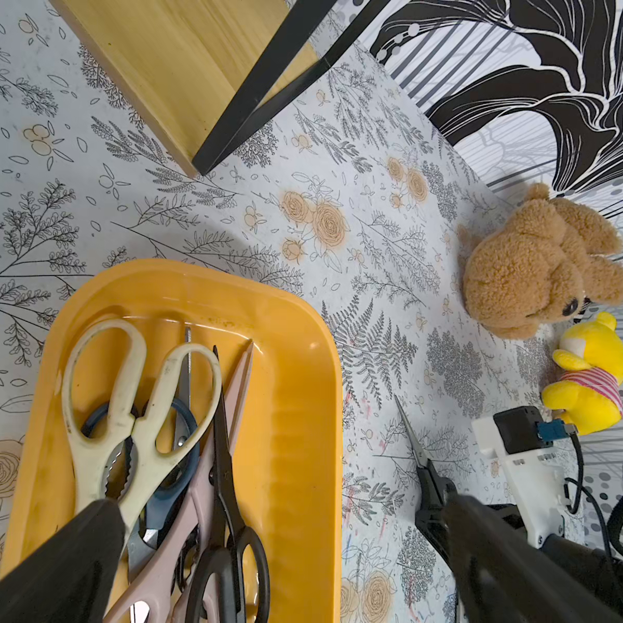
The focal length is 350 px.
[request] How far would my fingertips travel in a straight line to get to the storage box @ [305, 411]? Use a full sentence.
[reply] From the fingertips, the distance to the storage box @ [305, 411] comes to 14.7 centimetres.
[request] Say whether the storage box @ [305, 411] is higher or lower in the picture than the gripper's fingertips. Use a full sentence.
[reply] The storage box @ [305, 411] is higher in the picture.
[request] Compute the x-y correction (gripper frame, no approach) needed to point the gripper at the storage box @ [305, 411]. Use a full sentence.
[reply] The sideways and vertical offset from the gripper's axis to the storage box @ [305, 411] is 2.0 centimetres right and 7.7 centimetres down.
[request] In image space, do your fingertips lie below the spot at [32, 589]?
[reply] No.
